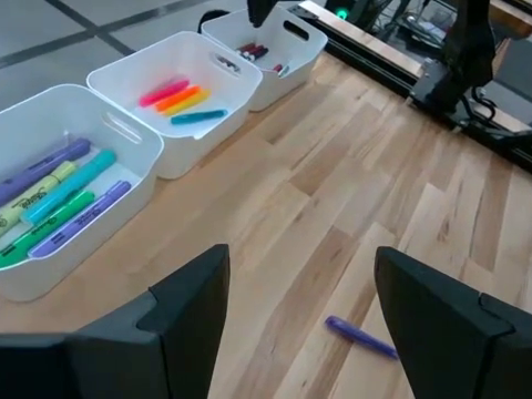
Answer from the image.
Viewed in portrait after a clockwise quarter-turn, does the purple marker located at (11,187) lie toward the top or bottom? top
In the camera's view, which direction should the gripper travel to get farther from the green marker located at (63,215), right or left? right
